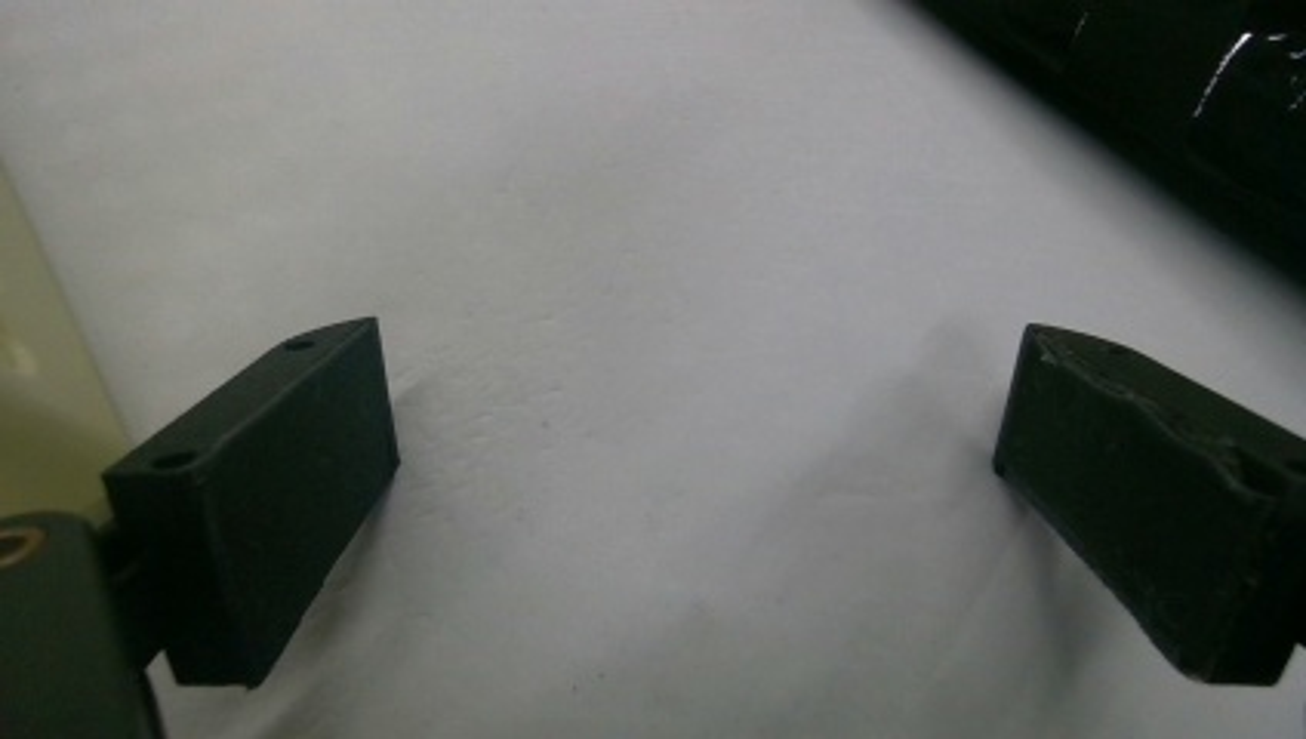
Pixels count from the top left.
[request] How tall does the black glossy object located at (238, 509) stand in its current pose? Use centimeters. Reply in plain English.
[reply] It's 3cm tall.
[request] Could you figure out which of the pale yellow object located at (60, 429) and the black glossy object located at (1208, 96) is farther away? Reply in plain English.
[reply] I'd go with the black glossy object.
